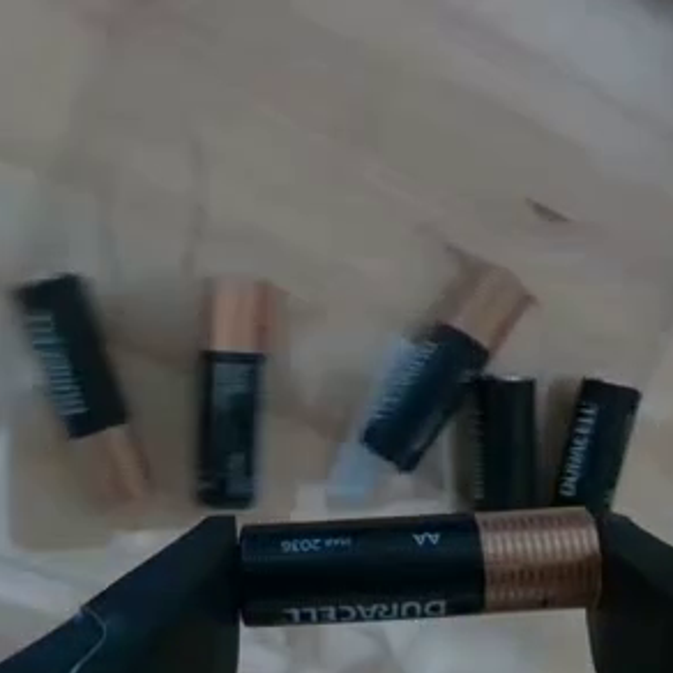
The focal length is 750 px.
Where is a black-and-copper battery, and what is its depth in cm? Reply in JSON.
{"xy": [462, 563], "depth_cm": 9.5}
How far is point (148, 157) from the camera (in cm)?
16.2
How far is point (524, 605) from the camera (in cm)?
9.7
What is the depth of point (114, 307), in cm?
16.4
